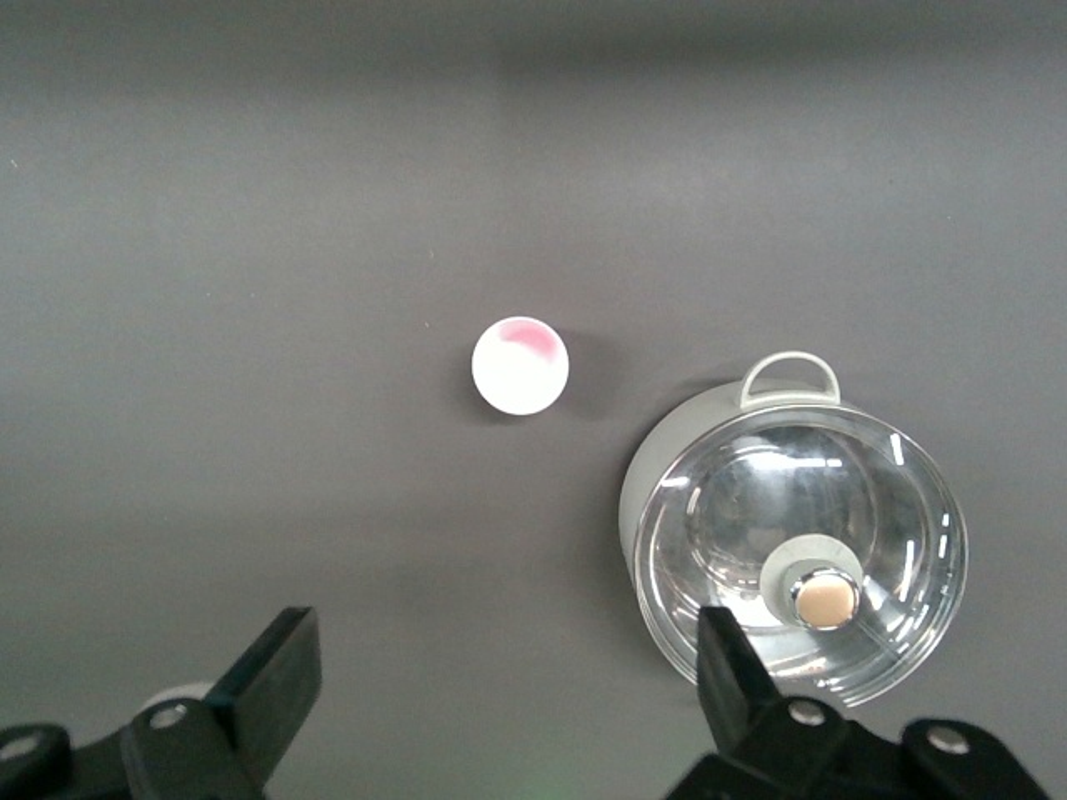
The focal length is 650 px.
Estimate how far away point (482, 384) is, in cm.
54.0
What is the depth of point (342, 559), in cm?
62.7
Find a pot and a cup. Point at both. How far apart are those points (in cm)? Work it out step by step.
Pot: pixel (796, 552), depth: about 43.5 cm
Cup: pixel (520, 365), depth: about 54.8 cm
Offset across the image: about 23.1 cm
Depth offset = 54.8 - 43.5 = 11.3 cm
Total distance = sqrt(offset across the image^2 + depth offset^2) = sqrt(23.1^2 + 11.3^2) = 25.7 cm
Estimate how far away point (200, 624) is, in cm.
64.4
